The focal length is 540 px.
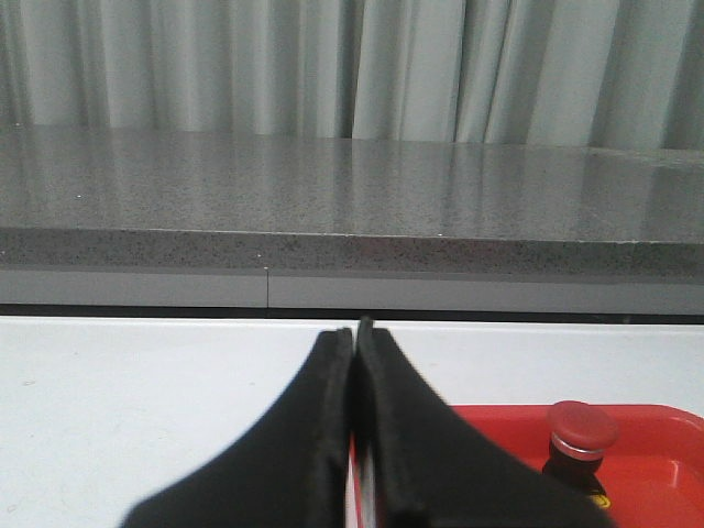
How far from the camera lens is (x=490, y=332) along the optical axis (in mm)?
571

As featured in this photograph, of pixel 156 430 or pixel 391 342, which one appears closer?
pixel 391 342

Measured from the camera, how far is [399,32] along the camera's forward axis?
1.065 metres

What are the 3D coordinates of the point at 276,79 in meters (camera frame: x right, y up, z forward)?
(-0.149, 0.312, 1.056)

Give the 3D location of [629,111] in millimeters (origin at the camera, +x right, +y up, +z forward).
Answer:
(577, 267, 1134)

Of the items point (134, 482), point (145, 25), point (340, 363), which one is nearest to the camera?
point (340, 363)

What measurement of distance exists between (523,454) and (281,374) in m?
0.213

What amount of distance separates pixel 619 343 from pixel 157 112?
3.085 ft

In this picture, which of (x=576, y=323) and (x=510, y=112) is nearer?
(x=576, y=323)

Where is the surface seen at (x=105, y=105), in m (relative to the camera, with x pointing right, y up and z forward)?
(-0.499, 0.271, 1.094)

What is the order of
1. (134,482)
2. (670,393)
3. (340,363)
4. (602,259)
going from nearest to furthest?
(340,363), (134,482), (670,393), (602,259)

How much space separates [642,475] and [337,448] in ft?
1.303

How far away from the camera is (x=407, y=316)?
1.962 ft

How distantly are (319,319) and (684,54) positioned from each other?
0.993 m

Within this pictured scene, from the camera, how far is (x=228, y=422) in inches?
16.62

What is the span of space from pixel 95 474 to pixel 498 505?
39.0 cm

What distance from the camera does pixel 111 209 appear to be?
1.973 feet

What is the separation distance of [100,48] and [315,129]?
43.8cm

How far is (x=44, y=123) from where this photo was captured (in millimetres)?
1076

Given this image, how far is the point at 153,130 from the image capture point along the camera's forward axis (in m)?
1.126

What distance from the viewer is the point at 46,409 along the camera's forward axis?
1.418 ft

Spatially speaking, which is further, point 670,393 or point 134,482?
point 670,393

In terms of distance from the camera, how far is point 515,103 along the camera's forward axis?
1114 mm
